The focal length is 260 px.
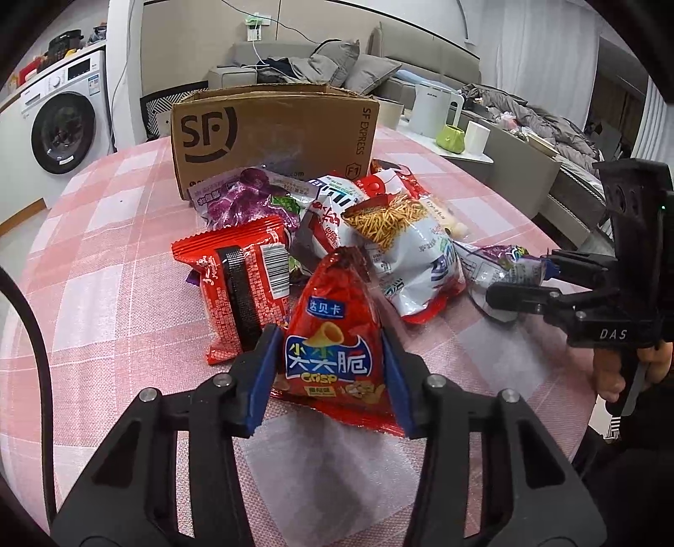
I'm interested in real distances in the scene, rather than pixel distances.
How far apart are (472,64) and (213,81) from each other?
313.5 centimetres

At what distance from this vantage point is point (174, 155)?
19.4cm

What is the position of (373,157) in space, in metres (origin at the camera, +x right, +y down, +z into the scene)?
(0.067, -0.166, 0.378)

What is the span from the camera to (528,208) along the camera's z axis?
948 millimetres

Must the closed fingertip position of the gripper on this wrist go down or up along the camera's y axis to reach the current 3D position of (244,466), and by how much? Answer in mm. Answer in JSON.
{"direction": "down", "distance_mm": 65}

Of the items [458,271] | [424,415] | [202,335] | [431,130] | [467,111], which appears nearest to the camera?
[424,415]

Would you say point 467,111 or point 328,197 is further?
point 467,111

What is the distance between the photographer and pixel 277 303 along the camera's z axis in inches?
5.44

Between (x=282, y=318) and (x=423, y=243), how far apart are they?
0.300 ft

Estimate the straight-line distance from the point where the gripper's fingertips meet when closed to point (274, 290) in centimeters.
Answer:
3.7

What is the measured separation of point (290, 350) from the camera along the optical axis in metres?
0.098

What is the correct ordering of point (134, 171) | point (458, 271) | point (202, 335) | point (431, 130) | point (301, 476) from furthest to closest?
1. point (431, 130)
2. point (134, 171)
3. point (458, 271)
4. point (202, 335)
5. point (301, 476)

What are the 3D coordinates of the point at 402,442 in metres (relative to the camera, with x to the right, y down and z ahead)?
(0.039, 0.096, 0.109)

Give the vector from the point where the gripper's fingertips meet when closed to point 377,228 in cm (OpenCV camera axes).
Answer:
(2.8, -5.5, 2.0)

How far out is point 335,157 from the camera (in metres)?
0.249

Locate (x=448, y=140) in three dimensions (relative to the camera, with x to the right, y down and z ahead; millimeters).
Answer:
(417, -432, 769)

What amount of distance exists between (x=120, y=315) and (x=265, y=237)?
0.418ft

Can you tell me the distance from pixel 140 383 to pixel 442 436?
0.518 ft

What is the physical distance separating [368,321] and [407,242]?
0.222 feet

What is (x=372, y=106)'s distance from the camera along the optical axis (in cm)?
21.9

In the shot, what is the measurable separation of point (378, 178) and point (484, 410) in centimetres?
23.0

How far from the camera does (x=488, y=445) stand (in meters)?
0.053

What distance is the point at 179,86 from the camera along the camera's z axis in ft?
4.364

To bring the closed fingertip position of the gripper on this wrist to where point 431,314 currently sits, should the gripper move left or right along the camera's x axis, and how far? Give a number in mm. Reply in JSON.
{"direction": "right", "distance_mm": 62}

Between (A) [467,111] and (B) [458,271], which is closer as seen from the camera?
(B) [458,271]

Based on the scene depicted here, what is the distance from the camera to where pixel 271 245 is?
0.143 m

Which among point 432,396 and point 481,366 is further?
point 481,366
